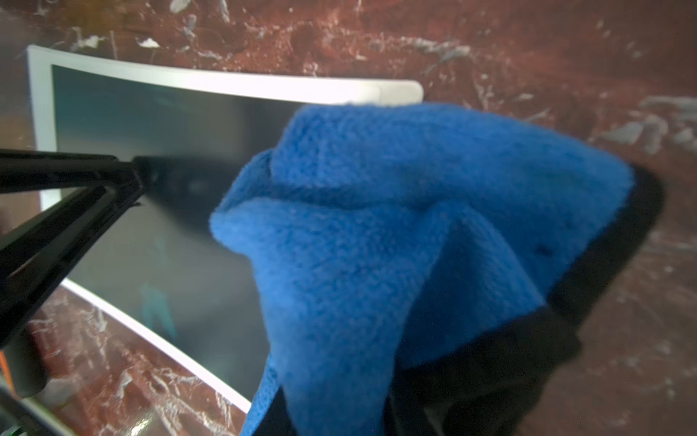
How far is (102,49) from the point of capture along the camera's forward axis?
13.9 centimetres

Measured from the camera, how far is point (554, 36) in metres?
0.067

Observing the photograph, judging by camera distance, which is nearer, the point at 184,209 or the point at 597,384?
the point at 597,384

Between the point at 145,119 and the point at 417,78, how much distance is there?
14.2 cm

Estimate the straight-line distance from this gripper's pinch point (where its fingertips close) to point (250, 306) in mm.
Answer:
54

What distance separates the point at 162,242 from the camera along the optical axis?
0.141 m

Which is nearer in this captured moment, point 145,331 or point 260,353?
point 260,353

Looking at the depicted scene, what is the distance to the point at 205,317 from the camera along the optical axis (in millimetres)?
135

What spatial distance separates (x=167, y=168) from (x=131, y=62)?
2.25 inches

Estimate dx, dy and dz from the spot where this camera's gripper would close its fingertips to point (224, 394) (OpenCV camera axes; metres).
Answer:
(-0.069, 0.046, 0.045)

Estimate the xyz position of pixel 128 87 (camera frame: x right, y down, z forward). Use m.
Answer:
(-0.118, -0.065, 0.134)

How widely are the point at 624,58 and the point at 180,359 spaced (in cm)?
22.8

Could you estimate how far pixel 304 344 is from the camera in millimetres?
55

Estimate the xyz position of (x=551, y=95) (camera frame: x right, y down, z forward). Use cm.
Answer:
(5.9, -3.1, 6.9)

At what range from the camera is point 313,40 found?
3.65 inches

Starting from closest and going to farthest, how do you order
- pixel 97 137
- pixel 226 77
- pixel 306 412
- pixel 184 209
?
1. pixel 306 412
2. pixel 226 77
3. pixel 184 209
4. pixel 97 137

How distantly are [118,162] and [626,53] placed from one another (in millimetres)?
192

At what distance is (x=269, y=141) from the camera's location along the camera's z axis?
0.104m

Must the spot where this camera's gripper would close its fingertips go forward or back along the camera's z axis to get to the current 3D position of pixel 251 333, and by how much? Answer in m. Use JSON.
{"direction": "forward", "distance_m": 0.028}

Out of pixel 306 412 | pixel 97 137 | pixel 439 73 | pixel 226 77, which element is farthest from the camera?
pixel 97 137

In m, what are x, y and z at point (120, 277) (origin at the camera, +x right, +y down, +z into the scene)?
(-0.148, 0.039, 0.163)

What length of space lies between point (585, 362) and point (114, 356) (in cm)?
27.4

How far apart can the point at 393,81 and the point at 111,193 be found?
140mm

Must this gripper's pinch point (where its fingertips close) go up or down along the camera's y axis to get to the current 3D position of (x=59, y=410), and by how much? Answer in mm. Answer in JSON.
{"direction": "down", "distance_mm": 127}

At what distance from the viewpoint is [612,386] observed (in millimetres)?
73

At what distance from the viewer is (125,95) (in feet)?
0.447

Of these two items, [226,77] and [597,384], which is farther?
[226,77]
